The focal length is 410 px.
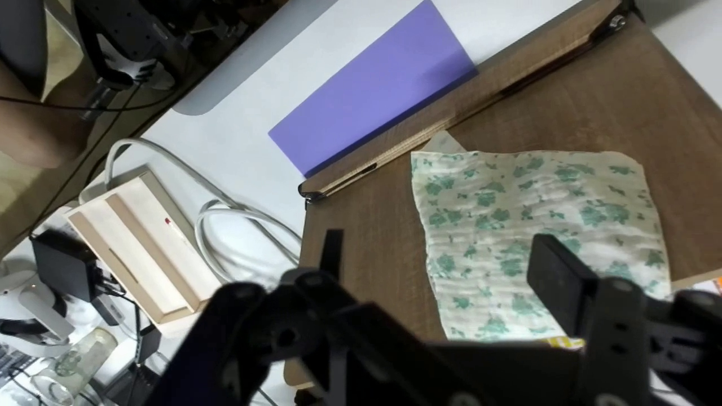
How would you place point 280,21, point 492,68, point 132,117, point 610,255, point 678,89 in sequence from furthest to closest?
point 132,117 > point 280,21 > point 492,68 > point 678,89 > point 610,255

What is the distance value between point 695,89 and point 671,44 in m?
0.138

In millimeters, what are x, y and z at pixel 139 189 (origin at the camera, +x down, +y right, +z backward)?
(-25, -348, -646)

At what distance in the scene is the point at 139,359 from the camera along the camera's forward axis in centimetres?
85.4

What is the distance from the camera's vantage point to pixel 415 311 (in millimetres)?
341

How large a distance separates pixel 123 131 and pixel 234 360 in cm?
74.2

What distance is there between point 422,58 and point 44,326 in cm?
89.9

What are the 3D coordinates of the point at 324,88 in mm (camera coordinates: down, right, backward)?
(-140, -46, -497)

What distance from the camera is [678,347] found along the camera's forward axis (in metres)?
0.113

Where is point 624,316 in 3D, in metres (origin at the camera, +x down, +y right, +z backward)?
(0.026, 0.062, -0.098)

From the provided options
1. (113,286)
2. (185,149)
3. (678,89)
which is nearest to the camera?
(678,89)

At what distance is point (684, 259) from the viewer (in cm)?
24.0

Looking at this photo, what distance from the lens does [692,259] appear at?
237 millimetres

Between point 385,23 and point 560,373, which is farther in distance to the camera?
point 385,23

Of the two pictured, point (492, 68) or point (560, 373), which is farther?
point (492, 68)

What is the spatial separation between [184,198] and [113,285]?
11.91 inches

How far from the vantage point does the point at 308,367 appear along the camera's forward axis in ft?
0.382

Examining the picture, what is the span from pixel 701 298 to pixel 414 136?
354 millimetres

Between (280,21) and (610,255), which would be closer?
(610,255)

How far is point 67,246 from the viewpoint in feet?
2.532

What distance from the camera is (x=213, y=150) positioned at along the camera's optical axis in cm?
58.6

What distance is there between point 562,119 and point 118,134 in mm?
699

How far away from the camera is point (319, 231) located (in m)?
0.497
